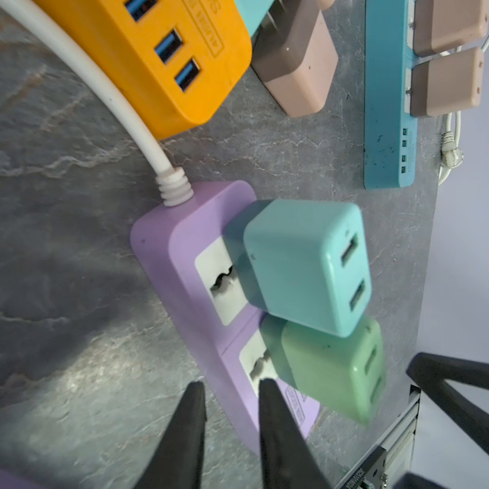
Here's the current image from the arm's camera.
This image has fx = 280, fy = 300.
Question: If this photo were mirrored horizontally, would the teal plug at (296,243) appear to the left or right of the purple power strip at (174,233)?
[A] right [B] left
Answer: B

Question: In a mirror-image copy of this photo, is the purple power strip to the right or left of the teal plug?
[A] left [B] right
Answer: B

